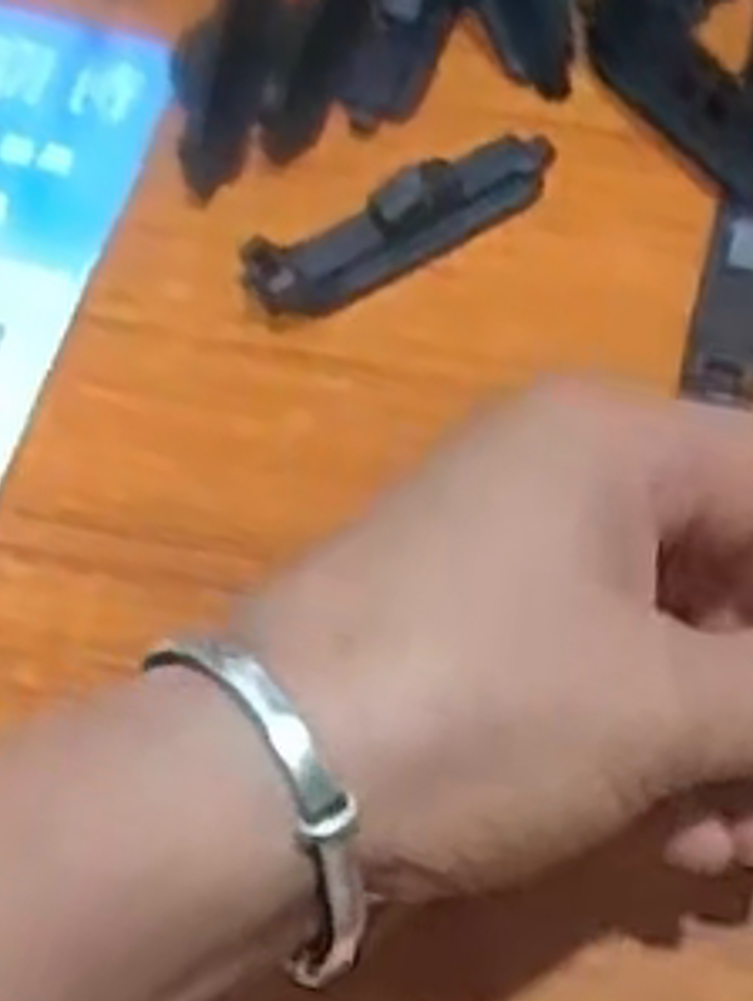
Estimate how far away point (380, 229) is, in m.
0.439
